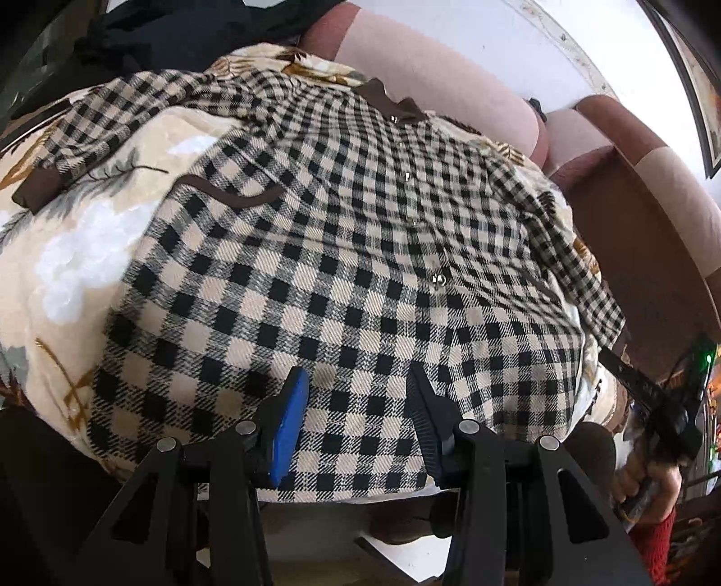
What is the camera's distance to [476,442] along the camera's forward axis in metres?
0.068

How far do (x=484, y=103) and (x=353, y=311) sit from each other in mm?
746

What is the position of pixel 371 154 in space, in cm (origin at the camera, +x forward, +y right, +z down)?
(31.1, 1.7, -18.3)

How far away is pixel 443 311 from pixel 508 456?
5.96 inches

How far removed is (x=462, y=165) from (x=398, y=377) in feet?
1.280

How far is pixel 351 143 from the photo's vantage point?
0.293 meters

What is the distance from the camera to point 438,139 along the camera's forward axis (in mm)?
420

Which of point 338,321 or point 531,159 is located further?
point 531,159

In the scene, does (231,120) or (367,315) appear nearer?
(367,315)

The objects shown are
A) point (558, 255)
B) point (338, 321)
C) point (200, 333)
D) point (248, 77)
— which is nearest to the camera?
point (200, 333)

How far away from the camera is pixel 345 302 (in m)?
0.184

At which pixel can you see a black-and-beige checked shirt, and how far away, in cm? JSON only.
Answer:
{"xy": [342, 252], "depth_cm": 19.8}

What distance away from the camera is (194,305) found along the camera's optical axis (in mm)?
135

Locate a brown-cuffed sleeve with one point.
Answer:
(35, 192)

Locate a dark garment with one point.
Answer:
[180, 32]

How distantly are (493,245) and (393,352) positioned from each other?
9.00 inches

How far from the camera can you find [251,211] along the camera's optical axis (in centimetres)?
18.9

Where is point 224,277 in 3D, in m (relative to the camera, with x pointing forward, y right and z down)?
(0.150, -0.079, -0.015)

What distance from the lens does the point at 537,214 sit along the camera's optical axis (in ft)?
1.267

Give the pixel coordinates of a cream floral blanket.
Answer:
(90, 252)

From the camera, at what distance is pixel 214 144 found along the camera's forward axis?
175 millimetres
